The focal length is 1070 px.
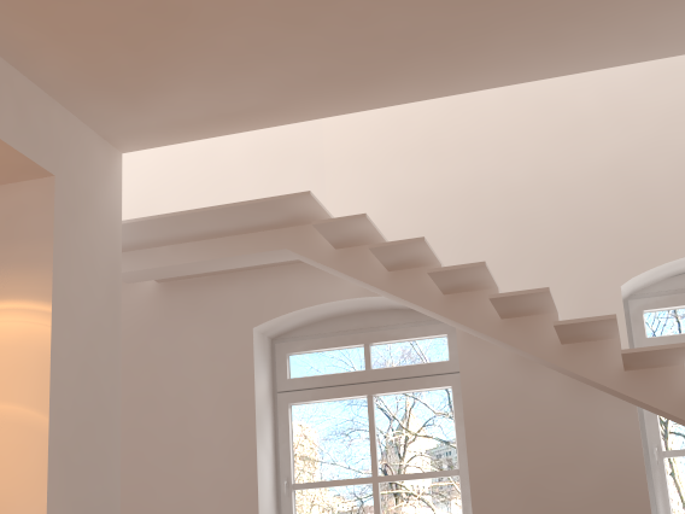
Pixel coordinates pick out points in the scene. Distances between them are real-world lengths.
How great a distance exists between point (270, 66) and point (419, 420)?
4128 mm

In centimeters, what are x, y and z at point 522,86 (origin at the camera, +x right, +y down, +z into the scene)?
(114, -108, 679)

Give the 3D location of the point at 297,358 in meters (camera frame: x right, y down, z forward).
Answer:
(-0.38, 0.85, 8.94)

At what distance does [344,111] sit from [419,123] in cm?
134

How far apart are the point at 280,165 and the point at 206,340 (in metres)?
1.25

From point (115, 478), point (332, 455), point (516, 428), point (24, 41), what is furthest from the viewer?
point (332, 455)

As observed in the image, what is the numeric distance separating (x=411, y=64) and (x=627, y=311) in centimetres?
233

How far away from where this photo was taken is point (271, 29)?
4824mm

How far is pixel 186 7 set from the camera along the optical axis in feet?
15.1

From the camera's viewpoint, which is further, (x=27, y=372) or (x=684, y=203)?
(x=684, y=203)

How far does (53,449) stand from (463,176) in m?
3.10

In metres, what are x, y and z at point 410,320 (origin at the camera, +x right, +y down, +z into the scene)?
(0.44, 0.41, 6.92)

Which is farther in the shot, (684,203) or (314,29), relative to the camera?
(684,203)

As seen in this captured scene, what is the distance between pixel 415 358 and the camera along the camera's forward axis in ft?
28.4

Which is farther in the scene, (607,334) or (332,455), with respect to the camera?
(332,455)

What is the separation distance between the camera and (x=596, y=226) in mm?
6397

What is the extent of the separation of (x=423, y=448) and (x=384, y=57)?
4.14 metres

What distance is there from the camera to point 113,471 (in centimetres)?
541

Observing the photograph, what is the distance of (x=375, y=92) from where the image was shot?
5472 mm

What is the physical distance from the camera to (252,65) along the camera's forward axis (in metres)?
5.14

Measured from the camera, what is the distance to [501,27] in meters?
4.91

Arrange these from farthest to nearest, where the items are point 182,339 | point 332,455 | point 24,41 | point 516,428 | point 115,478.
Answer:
point 332,455
point 182,339
point 516,428
point 115,478
point 24,41

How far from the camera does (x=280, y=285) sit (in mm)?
6865
